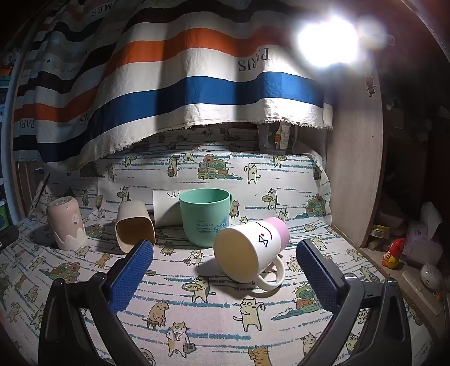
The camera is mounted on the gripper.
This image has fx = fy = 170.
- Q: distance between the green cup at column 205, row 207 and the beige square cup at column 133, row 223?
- Around 17.2 centimetres, point to point.
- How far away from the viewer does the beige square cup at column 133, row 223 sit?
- I'd say 31.6 centimetres.
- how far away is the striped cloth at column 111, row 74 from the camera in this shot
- Close to 26.0 centimetres.
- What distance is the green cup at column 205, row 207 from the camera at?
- Roughly 26.2 centimetres.
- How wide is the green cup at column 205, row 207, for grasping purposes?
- Around 8.1 centimetres, I'd say.
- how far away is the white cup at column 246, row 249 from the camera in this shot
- Somewhere near 19.7 centimetres.
